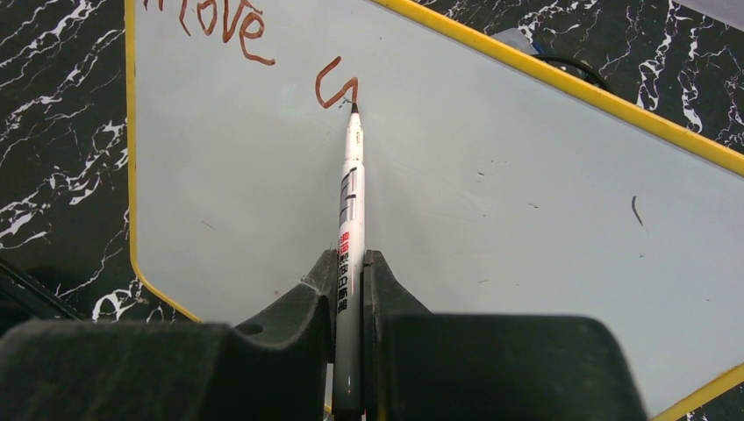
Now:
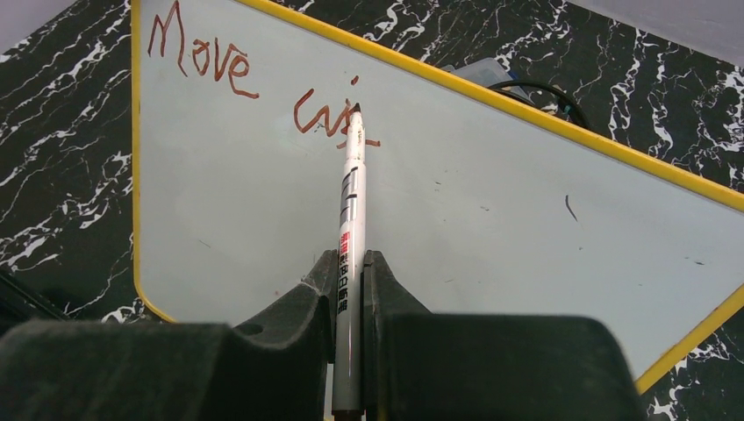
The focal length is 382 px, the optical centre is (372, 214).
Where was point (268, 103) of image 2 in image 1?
[286, 71]
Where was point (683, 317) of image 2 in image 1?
out of view
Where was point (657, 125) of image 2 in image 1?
[687, 107]
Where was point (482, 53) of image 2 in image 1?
[503, 22]
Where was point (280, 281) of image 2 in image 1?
[292, 272]
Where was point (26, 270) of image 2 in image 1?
[13, 249]
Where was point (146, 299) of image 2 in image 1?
[144, 280]
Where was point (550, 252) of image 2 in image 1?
[607, 254]
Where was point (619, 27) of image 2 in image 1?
out of view
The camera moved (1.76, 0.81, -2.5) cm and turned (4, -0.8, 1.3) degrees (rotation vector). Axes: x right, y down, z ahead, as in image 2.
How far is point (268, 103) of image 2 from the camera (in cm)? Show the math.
In image 1: (286, 71)
Lens distortion: small
Corrected for the turn = (286, 71) rotated by (-4, 0.8, -1.3) degrees = (291, 103)
Shift in x = 291 - 268 = 23 px
Pixels from centre = 291 - 372 = -81 px
Depth = (focal length × move right - pixels from centre × move ahead) / shift = (382 × 1.76 - (-81) × (-2.5)) / 23 = (672.32 - 202.5) / 23 = 469.82 / 23 = 20.4 cm
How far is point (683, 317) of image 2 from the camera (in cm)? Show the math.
In image 1: out of view, so can't triangulate
Depth by eye ≈ 17.3 cm
